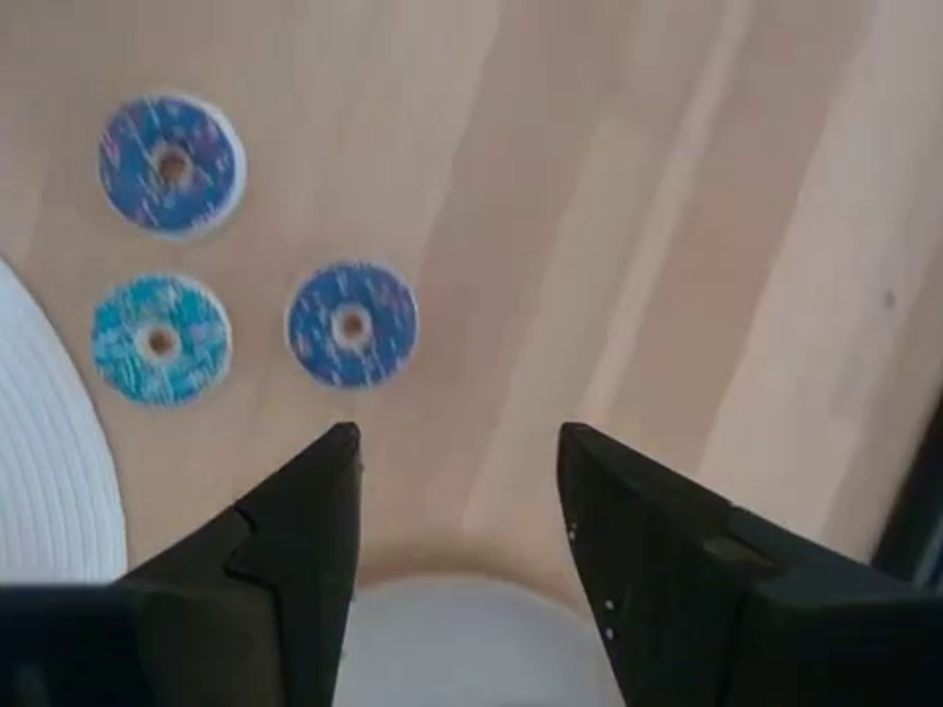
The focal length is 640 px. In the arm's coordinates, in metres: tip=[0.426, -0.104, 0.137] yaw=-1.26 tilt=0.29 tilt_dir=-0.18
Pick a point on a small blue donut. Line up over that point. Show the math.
Small blue donut: pixel (352, 323)
Going straight down, the gripper lands at: (365, 366)
Error right in the picture ≈ -0.005 m
Error up in the picture ≈ 0.016 m
Picture right, in the arm's axes = (cos(yaw), sin(yaw)) = (cos(-1.26), sin(-1.26)) = (0.306, -0.952)
Picture up, in the arm's axes = (-sin(yaw), cos(yaw)) = (0.952, 0.306)
Move = error right × picture right + error up × picture up = -0.005 × (0.306, -0.952) + 0.016 × (0.952, 0.306) = (0.014, 0.010) m
Target = tip + move = (0.426, -0.104) + (0.014, 0.010) = (0.440, -0.094) m
Length of the move = √(0.014² + 0.010²) = 0.017 m
Already lined up (within 0.02 m)? 0.017 < 0.02, so yes
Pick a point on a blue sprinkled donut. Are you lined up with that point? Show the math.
Blue sprinkled donut: pixel (160, 321)
Going straight down, the gripper lands at: (365, 366)
Error right in the picture ≈ -0.074 m
Error up in the picture ≈ 0.018 m
Picture right, in the arm's axes = (cos(yaw), sin(yaw)) = (cos(-1.26), sin(-1.26)) = (0.306, -0.952)
Picture up, in the arm's axes = (-sin(yaw), cos(yaw)) = (0.952, 0.306)
Move = error right × picture right + error up × picture up = -0.074 × (0.306, -0.952) + 0.018 × (0.952, 0.306) = (-0.006, 0.076) m
Target = tip + move = (0.426, -0.104) + (-0.006, 0.076) = (0.420, -0.028) m
Length of the move = √((-0.006)² + 0.076²) = 0.076 m
Lined up (within 0.02 m)? 0.076 ≥ 0.02, so no
